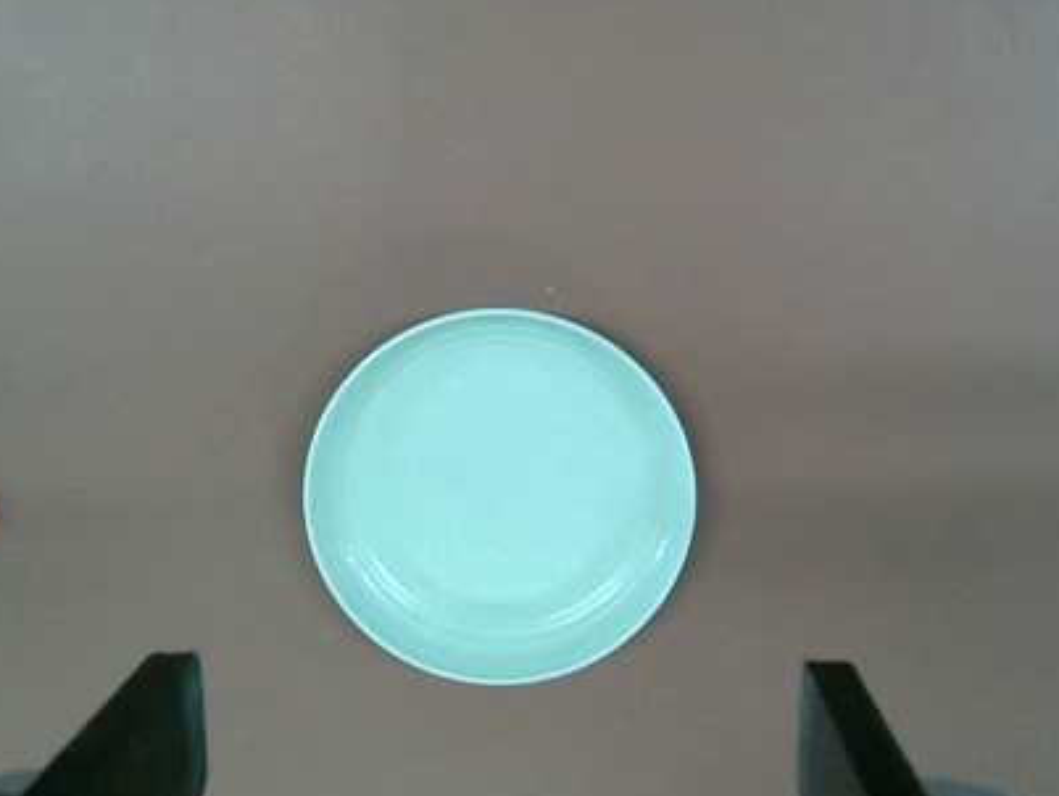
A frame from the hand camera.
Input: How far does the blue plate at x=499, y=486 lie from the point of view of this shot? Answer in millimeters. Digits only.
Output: 537
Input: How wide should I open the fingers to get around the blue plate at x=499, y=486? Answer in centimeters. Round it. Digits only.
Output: 20
